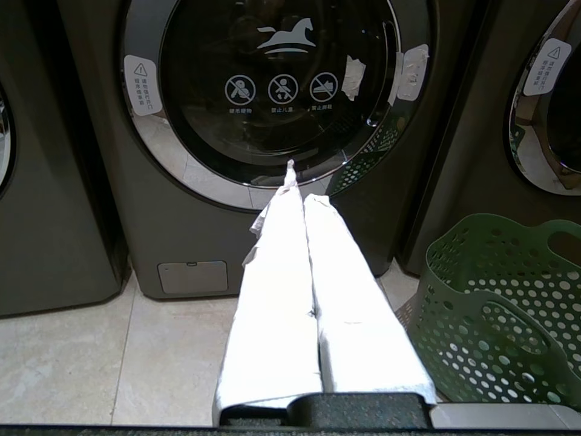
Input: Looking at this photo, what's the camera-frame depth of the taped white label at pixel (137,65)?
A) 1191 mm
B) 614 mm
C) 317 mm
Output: B
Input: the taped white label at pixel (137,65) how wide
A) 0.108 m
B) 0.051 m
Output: B
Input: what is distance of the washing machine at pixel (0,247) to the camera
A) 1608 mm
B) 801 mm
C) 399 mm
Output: B
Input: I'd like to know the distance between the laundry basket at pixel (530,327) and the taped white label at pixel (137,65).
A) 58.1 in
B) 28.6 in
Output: B
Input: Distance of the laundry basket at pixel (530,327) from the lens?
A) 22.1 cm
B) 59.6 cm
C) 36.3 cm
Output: B
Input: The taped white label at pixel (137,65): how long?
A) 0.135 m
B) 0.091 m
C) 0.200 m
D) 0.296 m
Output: B
